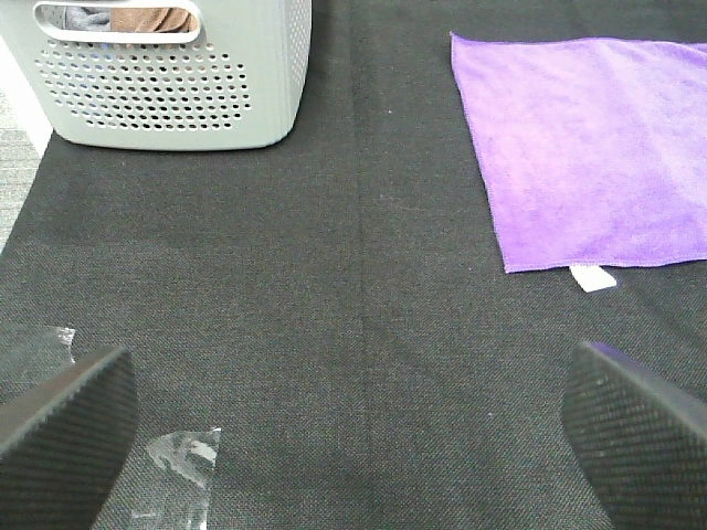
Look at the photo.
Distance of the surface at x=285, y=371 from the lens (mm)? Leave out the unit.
354
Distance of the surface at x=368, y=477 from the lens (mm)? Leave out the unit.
314
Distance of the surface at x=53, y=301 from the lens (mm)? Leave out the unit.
385
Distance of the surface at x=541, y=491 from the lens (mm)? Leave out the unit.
310
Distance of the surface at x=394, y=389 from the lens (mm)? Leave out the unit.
347
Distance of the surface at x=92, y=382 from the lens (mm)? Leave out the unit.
101
